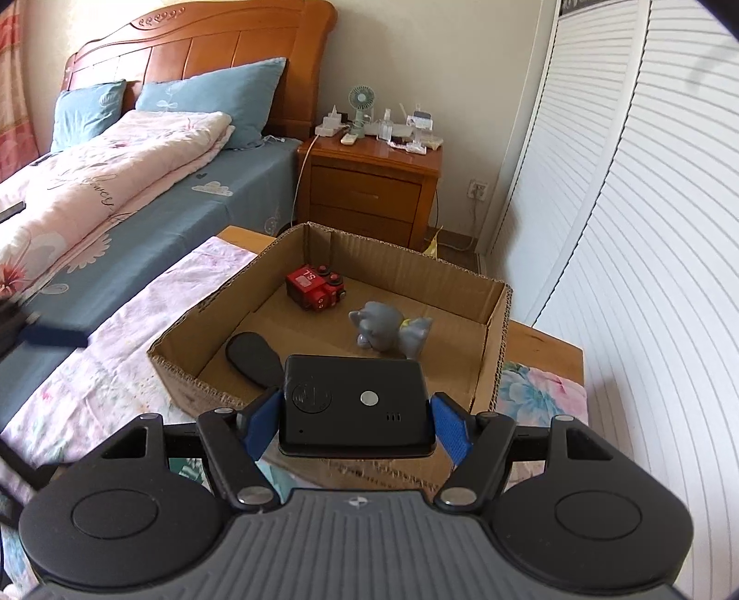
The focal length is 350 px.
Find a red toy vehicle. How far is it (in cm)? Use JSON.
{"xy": [314, 289], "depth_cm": 35.6}
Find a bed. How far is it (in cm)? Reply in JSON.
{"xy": [139, 185], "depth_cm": 70.6}
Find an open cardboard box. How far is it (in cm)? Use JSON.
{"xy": [501, 333], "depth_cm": 29.1}
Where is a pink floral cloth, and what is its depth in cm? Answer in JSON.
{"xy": [116, 351], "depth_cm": 31.5}
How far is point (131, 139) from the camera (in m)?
0.822
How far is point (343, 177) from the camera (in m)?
1.076
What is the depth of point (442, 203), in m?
1.455
